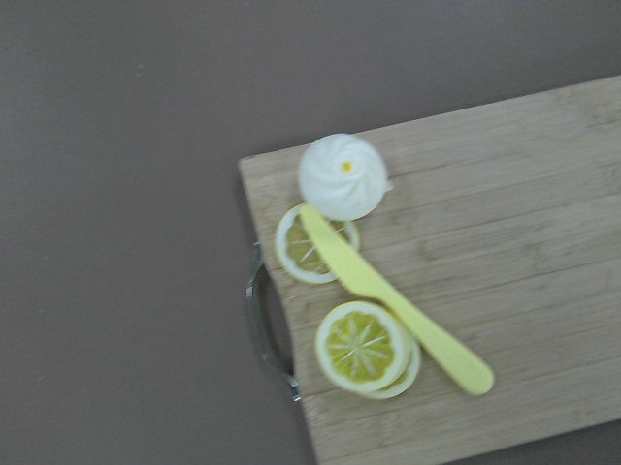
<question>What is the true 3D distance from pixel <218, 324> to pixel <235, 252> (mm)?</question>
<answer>Somewhere around 53 mm.</answer>
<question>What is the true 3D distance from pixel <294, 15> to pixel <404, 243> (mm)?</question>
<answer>Somewhere around 197 mm.</answer>
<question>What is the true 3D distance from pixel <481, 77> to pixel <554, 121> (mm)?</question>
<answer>Somewhere around 63 mm.</answer>
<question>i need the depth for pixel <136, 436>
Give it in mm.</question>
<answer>About 317 mm.</answer>
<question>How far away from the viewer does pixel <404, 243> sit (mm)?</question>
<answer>I'd estimate 318 mm.</answer>
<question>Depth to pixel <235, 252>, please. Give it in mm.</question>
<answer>The camera is 330 mm from pixel <235, 252>.</answer>
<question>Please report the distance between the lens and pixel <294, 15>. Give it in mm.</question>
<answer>Maybe 351 mm.</answer>
